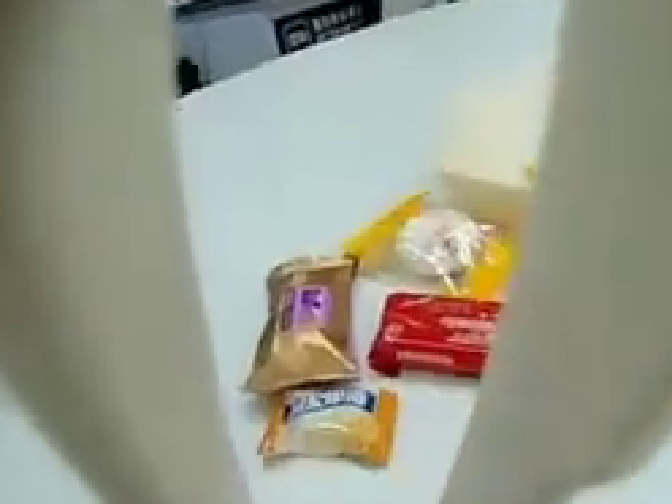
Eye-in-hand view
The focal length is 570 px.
<question>Give an estimate of the overall length of the yellow packet seen at (x=315, y=421).</question>
<answer>Approximately 3.9cm</answer>
<question>What's the z-distance of the yellow packet seen at (x=315, y=421) from the camera?</question>
<answer>Approximately 17.3cm</answer>
